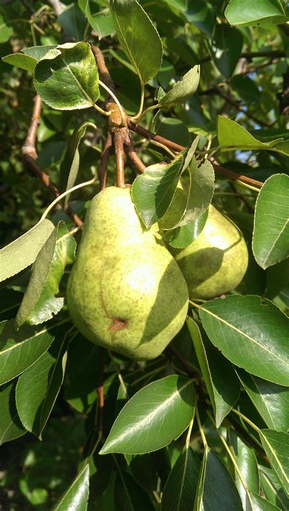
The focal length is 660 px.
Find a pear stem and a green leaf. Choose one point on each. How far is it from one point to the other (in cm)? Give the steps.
Pear stem: pixel (105, 161), depth ≈ 39.1 cm
Green leaf: pixel (215, 374), depth ≈ 37.2 cm
Gap in the image plane ≈ 13.9 cm
Depth gap = 39.1 - 37.2 = 1.9 cm
Total distance = √(gap in the image plane² + depth gap²) = √(13.9² + 1.9²) = 14.0 cm
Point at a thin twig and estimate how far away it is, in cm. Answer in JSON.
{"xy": [182, 148], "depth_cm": 38.2}
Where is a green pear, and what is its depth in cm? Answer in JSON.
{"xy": [124, 280], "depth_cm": 34.4}
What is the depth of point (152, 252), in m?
0.357
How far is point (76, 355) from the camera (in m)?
0.471
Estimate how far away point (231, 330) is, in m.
0.375
